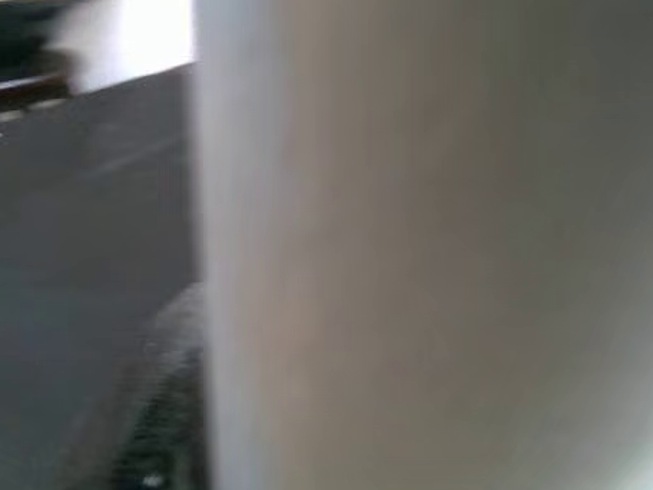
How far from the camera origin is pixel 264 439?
0.211ft

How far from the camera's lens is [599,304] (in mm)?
52

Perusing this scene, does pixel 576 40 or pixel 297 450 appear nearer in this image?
pixel 576 40

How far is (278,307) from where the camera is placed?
5.8cm

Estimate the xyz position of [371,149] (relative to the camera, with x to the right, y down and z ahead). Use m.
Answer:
(0.004, -0.008, 0.049)

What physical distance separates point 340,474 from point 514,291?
2.8 centimetres

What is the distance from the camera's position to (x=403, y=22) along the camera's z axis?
4.5 cm

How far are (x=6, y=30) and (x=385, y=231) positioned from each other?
3.073 ft

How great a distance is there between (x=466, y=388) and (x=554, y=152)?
0.023 m

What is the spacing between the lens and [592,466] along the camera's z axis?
0.061m

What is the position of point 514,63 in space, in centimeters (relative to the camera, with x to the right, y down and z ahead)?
(1.4, -1.4, 4.4)

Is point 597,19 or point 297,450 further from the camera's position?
point 297,450

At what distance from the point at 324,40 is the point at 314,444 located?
1.61 inches

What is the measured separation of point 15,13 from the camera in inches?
30.98

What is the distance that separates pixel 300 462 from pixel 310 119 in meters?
0.037

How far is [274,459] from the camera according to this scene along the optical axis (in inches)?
2.56

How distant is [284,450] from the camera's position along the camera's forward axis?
0.064m

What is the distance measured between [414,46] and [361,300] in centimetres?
2.3

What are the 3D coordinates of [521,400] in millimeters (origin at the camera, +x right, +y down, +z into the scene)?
(18, 15, 56)

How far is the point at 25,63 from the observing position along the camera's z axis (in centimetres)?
84.3
